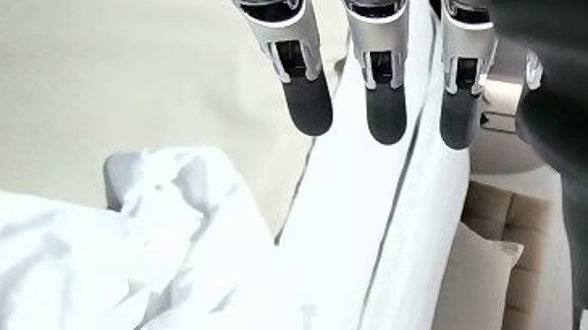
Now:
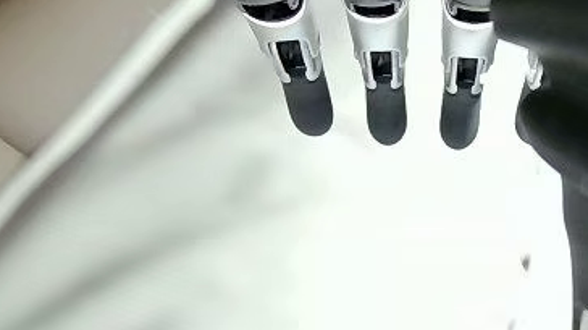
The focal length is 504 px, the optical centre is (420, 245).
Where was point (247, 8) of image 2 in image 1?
on the gripper
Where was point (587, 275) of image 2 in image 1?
on the gripper
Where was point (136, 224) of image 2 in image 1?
out of view
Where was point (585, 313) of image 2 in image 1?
on the gripper
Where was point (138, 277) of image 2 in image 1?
out of view
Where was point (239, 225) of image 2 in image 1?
out of view
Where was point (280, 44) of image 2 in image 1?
on the gripper
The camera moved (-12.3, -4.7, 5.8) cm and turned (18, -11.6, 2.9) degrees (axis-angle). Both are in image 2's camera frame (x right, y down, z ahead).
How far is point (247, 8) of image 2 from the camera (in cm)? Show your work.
Same point in image 1: it moves with the camera, so can't triangulate
Depth ≈ 12.4 cm
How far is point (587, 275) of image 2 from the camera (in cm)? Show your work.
Same point in image 1: it moves with the camera, so can't triangulate
Depth ≈ 6.6 cm
